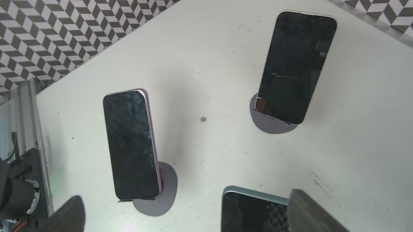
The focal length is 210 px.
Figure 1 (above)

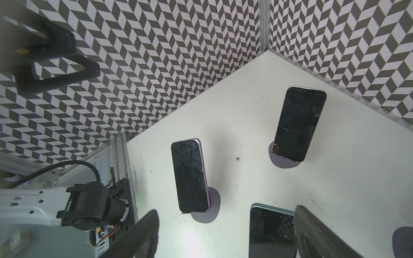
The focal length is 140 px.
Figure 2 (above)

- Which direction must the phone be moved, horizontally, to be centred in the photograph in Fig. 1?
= left
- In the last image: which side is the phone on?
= right
